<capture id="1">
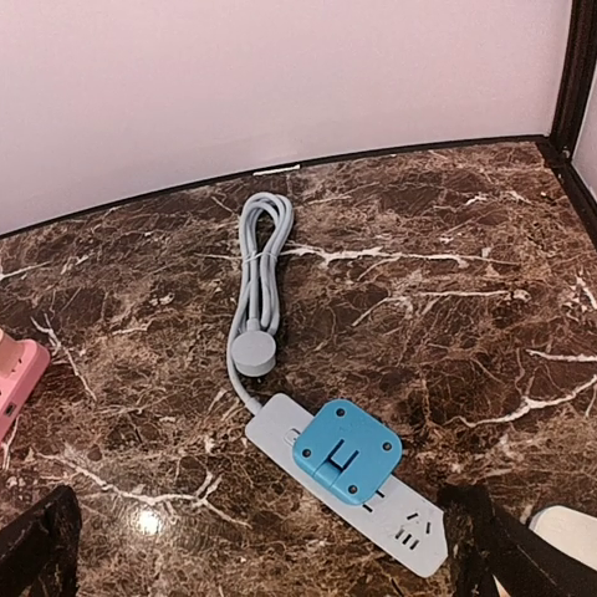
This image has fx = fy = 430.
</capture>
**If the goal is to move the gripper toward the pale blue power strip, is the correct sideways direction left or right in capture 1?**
right

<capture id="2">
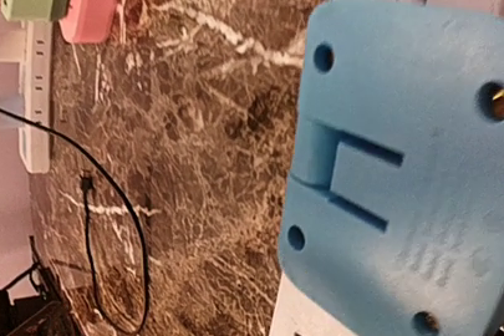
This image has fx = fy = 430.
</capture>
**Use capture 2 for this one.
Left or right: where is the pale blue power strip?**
right

